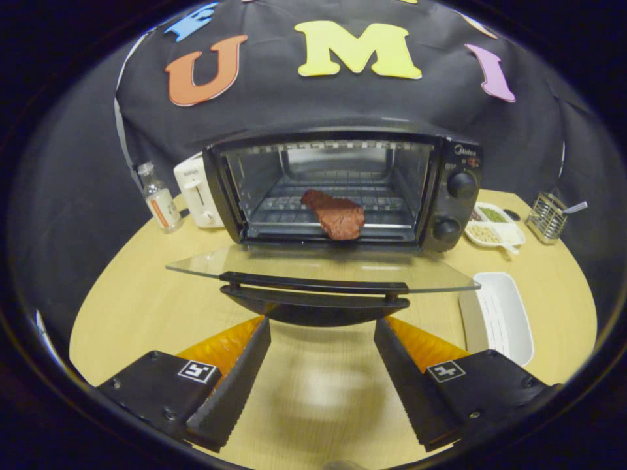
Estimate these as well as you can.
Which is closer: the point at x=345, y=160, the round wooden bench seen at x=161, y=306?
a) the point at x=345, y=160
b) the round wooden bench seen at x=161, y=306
b) the round wooden bench seen at x=161, y=306
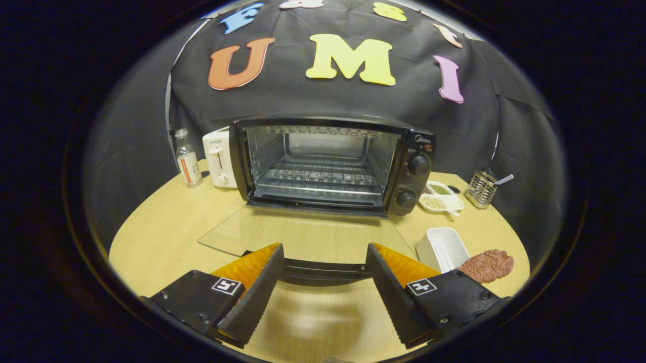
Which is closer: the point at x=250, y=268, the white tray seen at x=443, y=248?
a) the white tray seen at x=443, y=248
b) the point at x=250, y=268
b) the point at x=250, y=268
